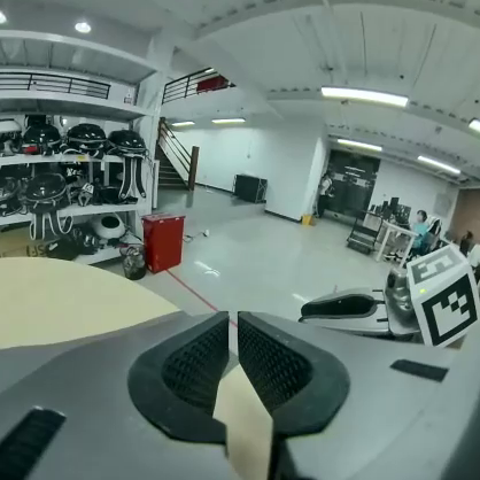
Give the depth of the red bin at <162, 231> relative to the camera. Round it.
144 centimetres.
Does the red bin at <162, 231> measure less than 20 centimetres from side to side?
No.
